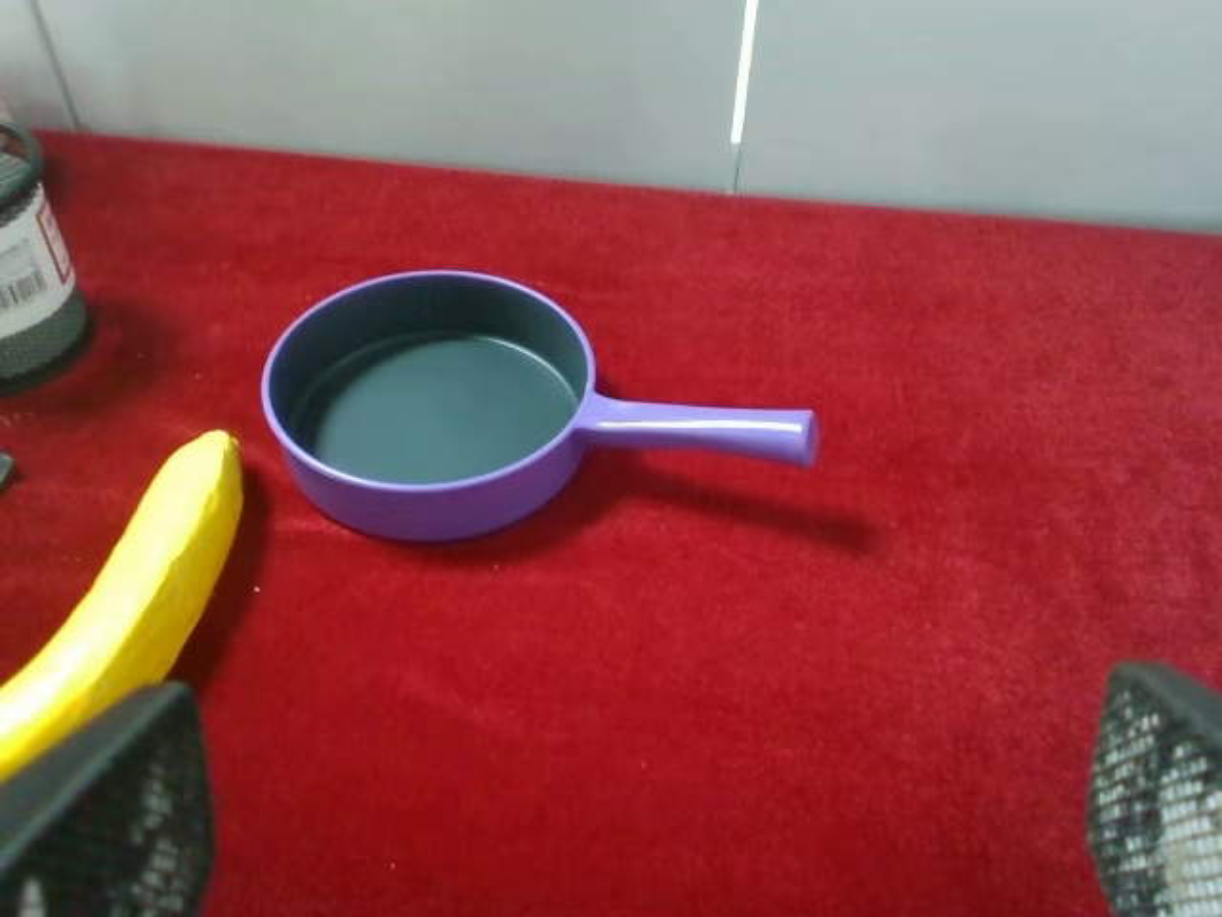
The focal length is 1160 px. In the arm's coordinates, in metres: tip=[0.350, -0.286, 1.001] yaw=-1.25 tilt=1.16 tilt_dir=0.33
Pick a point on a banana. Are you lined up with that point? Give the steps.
Banana: pixel (121, 639)
Going straight down, the gripper lands: below the picture
Gap right in the picture ≈ -0.168 m
Gap up in the picture ≈ 0.181 m
Picture right, in the arm's axes = (cos(yaw), sin(yaw)) = (cos(-1.25), sin(-1.25)) = (0.315, -0.949)
Picture up, in the arm's axes = (-sin(yaw), cos(yaw)) = (0.949, 0.315)
Move = gap right × picture right + gap up × picture up = -0.168 × (0.315, -0.949) + 0.181 × (0.949, 0.315) = (0.119, 0.216) m
New position = tip + move = (0.350, -0.286) + (0.119, 0.216) = (0.469, -0.070) m
Length of the move = √(0.119² + 0.216²) = 0.247 m
Lined up (within 0.02 m)? 0.247 ≥ 0.02, so no
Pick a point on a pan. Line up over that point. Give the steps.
Pan: pixel (434, 405)
Going straight down, the gripper lands: below the picture
Gap right in the picture ≈ -0.077 m
Gap up in the picture ≈ 0.337 m
Picture right, in the arm's axes = (cos(yaw), sin(yaw)) = (cos(-1.25), sin(-1.25)) = (0.315, -0.949)
Picture up, in the arm's axes = (-sin(yaw), cos(yaw)) = (0.949, 0.315)
Move = gap right × picture right + gap up × picture up = -0.077 × (0.315, -0.949) + 0.337 × (0.949, 0.315) = (0.296, 0.179) m
New position = tip + move = (0.350, -0.286) + (0.296, 0.179) = (0.646, -0.107) m
Length of the move = √(0.296² + 0.179²) = 0.346 m
Lined up before the move (within 0.02 m)? 0.346 ≥ 0.02, so no
